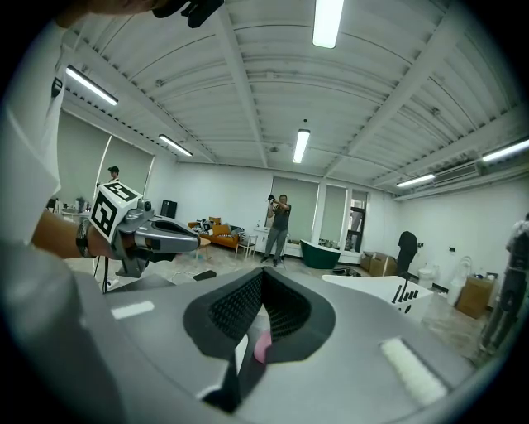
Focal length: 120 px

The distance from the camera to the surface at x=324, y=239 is 3.85 m.
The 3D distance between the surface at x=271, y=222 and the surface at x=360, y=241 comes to 3.24 m.
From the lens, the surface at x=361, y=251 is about 3.55 m away.
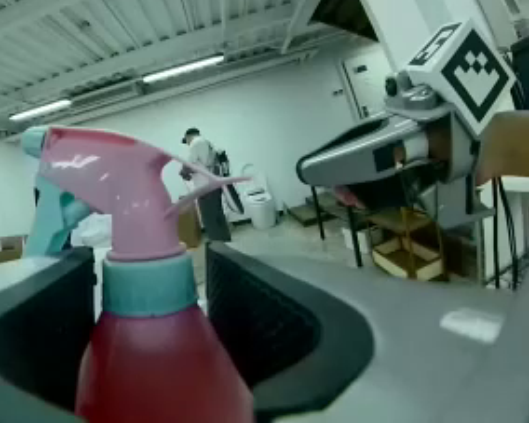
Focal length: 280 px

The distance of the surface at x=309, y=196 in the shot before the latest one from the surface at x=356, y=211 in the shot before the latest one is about 1.85 m.
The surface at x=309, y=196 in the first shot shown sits 4.00 m from the camera.
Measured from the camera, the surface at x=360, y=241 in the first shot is 3.68 m away.
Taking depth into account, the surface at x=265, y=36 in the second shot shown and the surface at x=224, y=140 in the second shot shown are 1.92 m apart.
